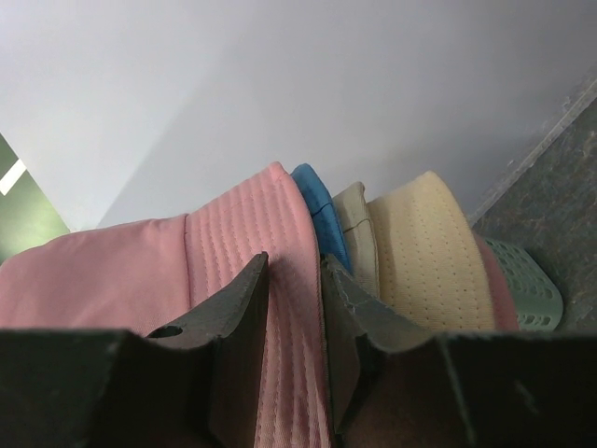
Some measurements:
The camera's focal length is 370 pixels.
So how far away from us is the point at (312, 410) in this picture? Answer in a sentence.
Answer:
Looking through the camera, the point at (312, 410) is about 12.4 cm away.
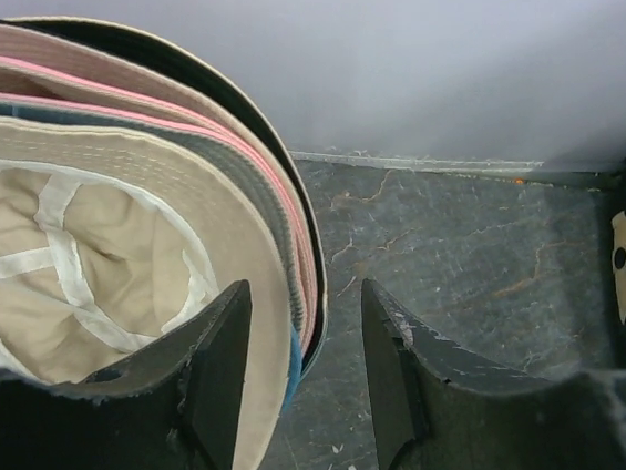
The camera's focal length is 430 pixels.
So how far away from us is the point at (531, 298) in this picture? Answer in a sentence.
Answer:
Looking through the camera, the point at (531, 298) is about 56.8 cm away.
